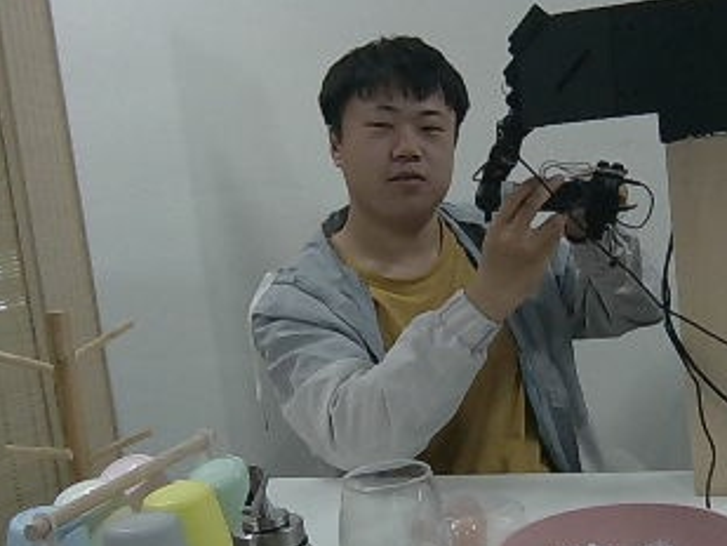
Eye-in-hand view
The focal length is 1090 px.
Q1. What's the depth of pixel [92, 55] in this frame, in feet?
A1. Roughly 9.4 ft

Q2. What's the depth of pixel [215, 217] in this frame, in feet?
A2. Roughly 9.3 ft

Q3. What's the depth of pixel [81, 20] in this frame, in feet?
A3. Roughly 9.4 ft

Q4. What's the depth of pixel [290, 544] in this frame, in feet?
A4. Roughly 2.5 ft

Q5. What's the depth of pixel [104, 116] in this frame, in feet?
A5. Roughly 9.5 ft

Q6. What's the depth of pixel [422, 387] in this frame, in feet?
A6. Roughly 4.1 ft

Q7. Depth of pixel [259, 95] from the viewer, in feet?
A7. Roughly 9.0 ft

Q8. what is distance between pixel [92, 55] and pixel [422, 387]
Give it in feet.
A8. Roughly 6.3 ft

